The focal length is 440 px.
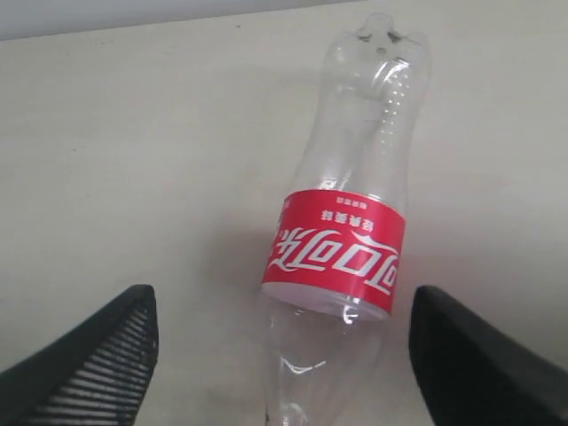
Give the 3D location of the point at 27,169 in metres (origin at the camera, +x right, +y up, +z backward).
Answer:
(-0.188, 0.019, -0.326)

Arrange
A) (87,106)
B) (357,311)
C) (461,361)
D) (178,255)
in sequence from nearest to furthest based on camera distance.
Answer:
(461,361) < (357,311) < (178,255) < (87,106)

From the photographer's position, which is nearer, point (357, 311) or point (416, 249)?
point (357, 311)

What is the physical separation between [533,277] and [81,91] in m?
0.34

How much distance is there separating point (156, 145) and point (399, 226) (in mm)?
187

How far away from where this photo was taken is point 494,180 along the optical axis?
25.4 cm

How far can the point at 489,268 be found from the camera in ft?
0.77

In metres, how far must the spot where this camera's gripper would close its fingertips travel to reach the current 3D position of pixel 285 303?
0.13

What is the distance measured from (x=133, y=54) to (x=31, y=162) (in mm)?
116

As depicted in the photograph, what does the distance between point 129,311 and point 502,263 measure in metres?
0.20

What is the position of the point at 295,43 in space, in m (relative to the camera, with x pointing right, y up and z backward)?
(0.009, 0.115, -0.331)

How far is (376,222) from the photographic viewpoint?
20.0cm

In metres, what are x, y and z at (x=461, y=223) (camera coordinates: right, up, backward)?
(0.101, -0.015, -0.247)

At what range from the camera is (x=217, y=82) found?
32.9cm

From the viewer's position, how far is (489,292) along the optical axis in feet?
0.75

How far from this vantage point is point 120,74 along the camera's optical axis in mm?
352

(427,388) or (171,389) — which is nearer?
(427,388)

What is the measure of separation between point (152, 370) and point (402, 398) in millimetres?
145

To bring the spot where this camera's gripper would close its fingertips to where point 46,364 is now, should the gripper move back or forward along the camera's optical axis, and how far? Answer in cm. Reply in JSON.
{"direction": "back", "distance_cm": 4.2}

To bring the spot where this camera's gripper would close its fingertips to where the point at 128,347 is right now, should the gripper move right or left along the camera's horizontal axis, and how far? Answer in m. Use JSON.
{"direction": "left", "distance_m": 0.036}

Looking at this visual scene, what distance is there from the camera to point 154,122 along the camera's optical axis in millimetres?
324

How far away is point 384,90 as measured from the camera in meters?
0.29

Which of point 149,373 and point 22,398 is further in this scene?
point 149,373

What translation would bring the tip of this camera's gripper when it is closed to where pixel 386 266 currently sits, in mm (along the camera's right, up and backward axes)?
(45, 2, -77)

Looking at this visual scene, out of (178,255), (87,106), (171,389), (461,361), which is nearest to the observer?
(461,361)

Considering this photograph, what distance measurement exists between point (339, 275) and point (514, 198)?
126mm

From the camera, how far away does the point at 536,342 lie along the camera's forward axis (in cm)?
21.5
